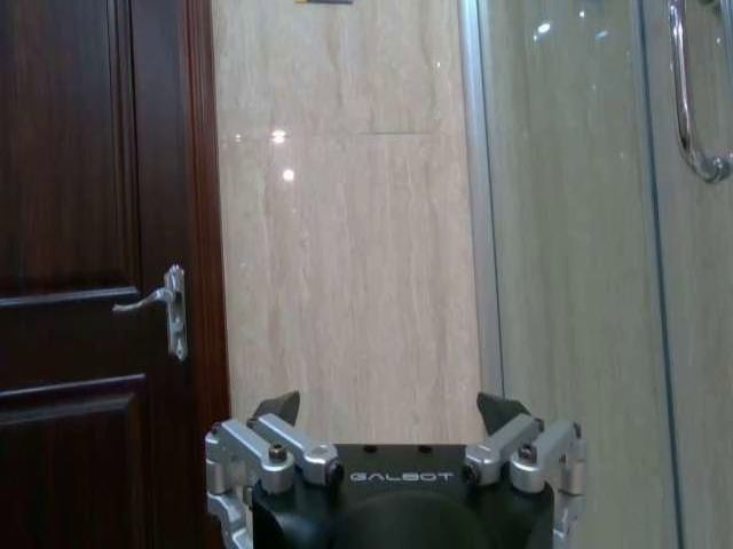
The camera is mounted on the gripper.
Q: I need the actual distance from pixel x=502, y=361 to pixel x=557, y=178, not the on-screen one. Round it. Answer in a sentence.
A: It comes to 11 inches.
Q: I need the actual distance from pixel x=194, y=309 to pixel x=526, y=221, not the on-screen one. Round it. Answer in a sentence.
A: It comes to 24 inches.
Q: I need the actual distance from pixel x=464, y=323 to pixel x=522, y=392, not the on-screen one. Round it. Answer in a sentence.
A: It comes to 6 inches.
